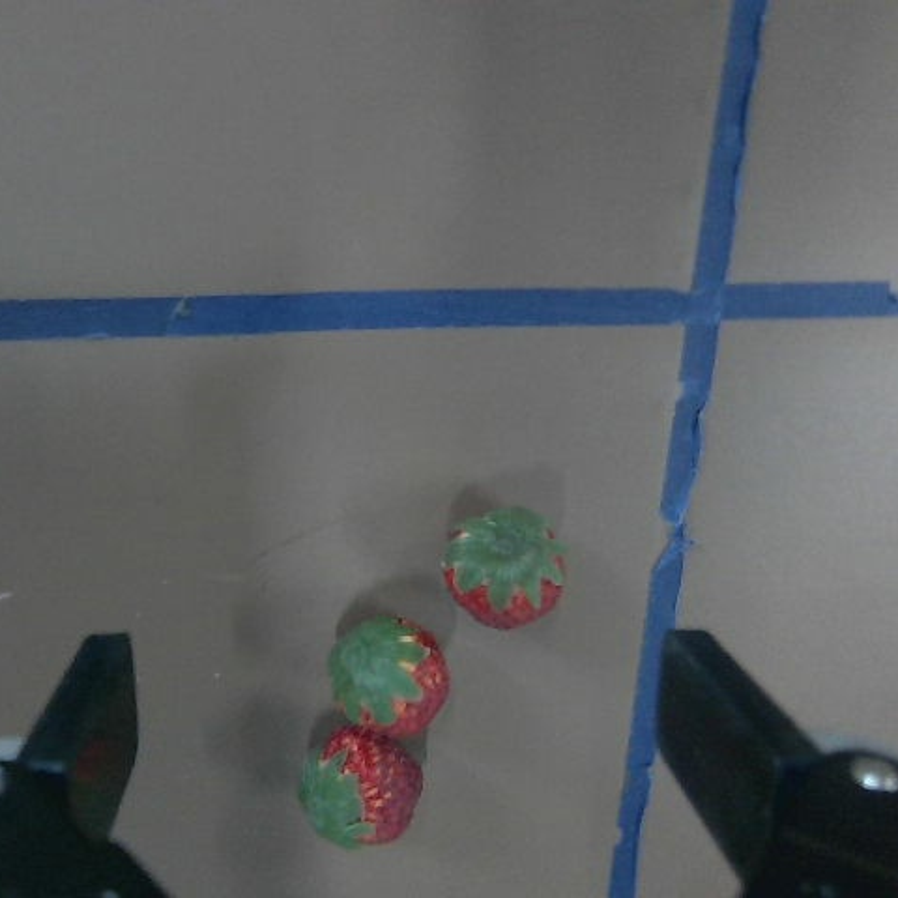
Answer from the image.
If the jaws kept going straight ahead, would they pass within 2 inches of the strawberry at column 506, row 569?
Yep.
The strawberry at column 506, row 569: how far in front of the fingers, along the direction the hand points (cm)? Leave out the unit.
6.1
